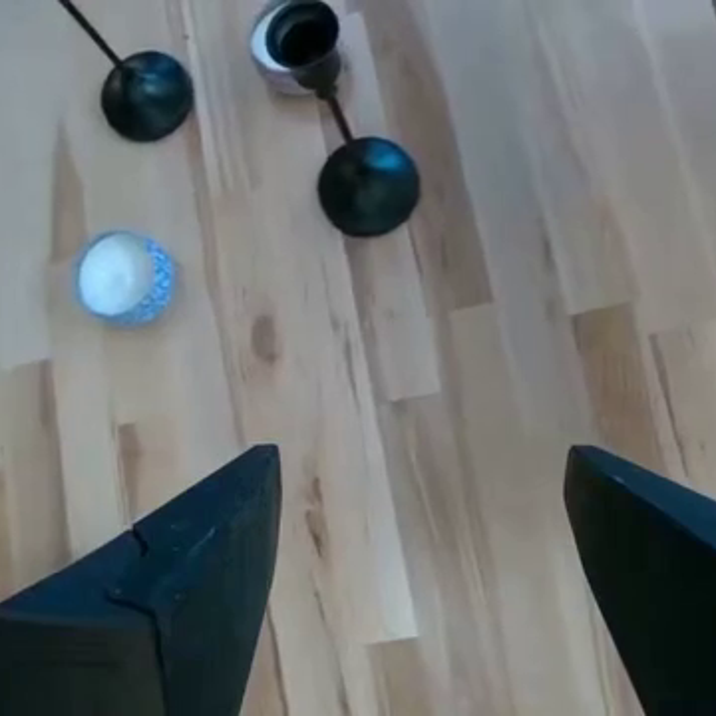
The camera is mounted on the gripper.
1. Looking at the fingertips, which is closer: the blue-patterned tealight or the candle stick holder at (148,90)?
blue-patterned tealight
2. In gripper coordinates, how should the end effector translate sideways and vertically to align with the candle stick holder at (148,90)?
6.8 inches to the left, then 3.0 inches up
